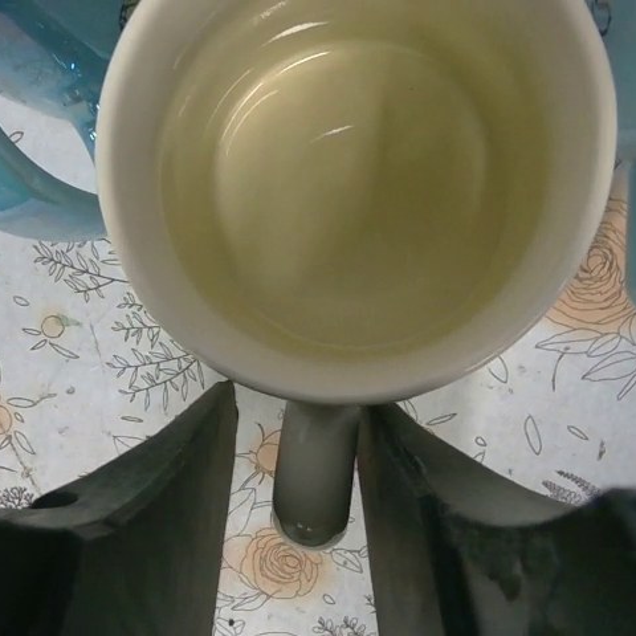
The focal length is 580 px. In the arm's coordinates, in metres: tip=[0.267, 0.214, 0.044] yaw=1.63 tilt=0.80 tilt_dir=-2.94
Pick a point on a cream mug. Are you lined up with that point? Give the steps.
Cream mug: pixel (325, 387)
Spot straight below the gripper: (293, 395)
Error right in the picture ≈ 0.013 m
Error up in the picture ≈ 0.011 m
Picture right, in the arm's axes = (cos(yaw), sin(yaw)) = (cos(1.63), sin(1.63)) = (-0.059, 0.998)
Picture up, in the arm's axes = (-sin(yaw), cos(yaw)) = (-0.998, -0.059)
Move = error right * picture right + error up * picture up = 0.013 * (-0.059, 0.998) + 0.011 * (-0.998, -0.059) = (-0.012, 0.012) m
New position = tip + move = (0.267, 0.214) + (-0.012, 0.012) = (0.255, 0.226) m
Distance to move = sqrt((-0.012)^2 + 0.012^2) = 0.017 m
Lined up (within 0.02 m)? 0.017 < 0.02, so yes
